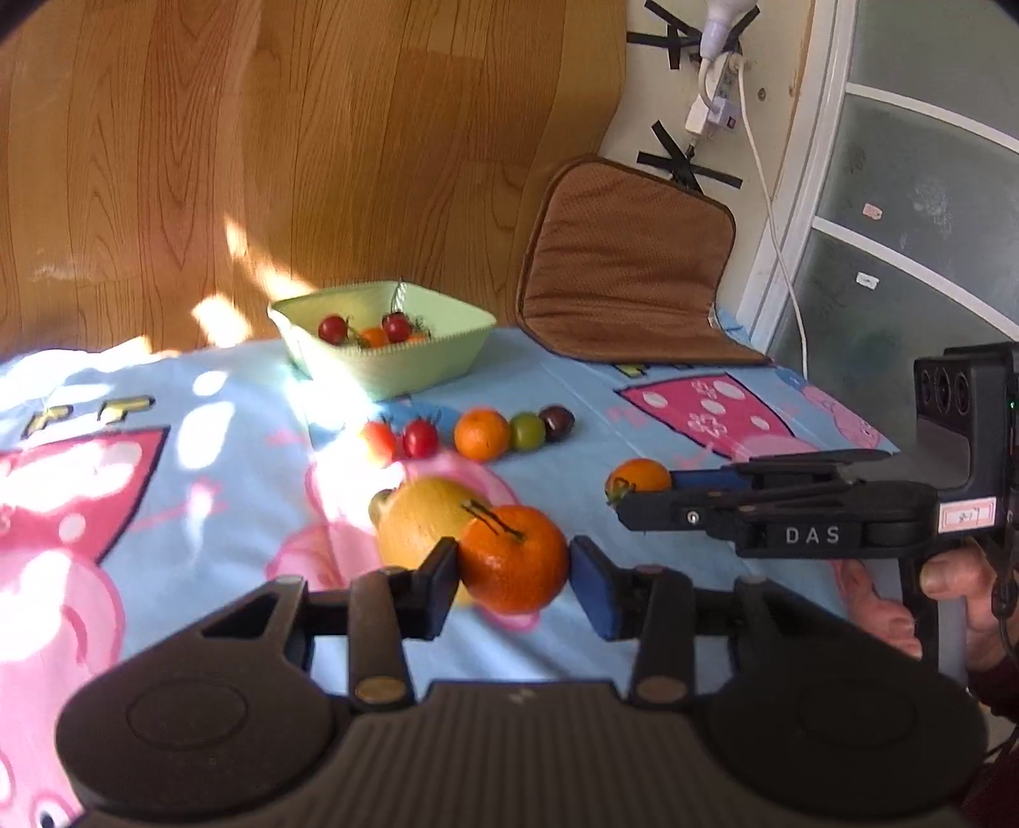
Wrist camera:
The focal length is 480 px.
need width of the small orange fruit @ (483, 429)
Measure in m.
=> Around 0.039 meters, I'd say.
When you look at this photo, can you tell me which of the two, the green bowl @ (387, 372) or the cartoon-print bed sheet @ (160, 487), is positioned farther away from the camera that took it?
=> The green bowl is farther.
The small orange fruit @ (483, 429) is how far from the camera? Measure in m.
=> It's about 0.316 meters away.
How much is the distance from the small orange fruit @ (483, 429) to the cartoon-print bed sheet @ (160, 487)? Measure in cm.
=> Straight line: 22.2 centimeters.
